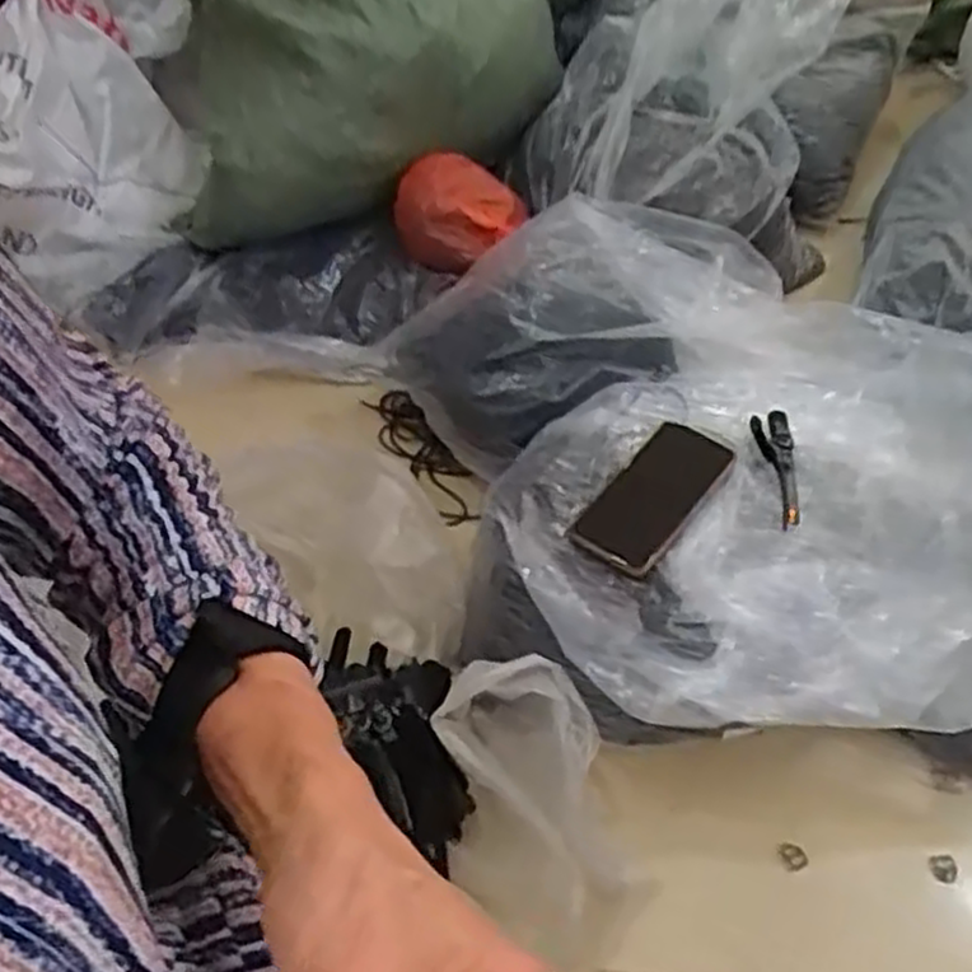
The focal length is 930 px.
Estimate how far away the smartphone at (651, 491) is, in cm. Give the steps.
Edge pixels: (702, 433), (602, 561)
True size across the view ≈ 14.0 cm
Apparent size = √((702 − 602)² + (561 − 433)²) = 162 px
Depth = focal length × true size / apparent size = 930 × 14.0 / 162 = 80.4 cm
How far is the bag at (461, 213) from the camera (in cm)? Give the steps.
Edge pixels: (405, 250), (494, 175)
True size across the view ≈ 14.7 cm
Apparent size = √((494 − 405)² + (250 − 175)²) = 116 px
Depth = focal length × true size / apparent size = 930 × 14.7 / 116 = 117.9 cm
